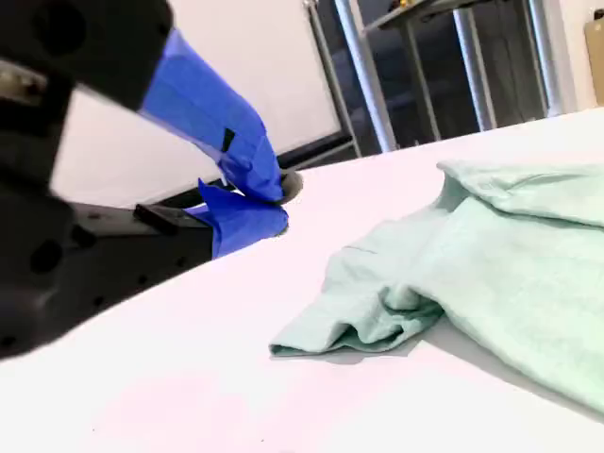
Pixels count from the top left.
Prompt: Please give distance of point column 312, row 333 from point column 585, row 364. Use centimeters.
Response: Around 9.0 cm.

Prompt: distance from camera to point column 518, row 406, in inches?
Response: Around 3.7 in.

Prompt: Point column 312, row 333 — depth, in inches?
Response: Around 6.0 in.

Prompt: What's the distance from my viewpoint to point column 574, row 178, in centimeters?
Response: Around 16.7 cm.

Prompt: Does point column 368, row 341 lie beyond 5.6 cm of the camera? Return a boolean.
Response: True

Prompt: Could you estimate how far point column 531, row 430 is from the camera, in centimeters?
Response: Around 8.6 cm.

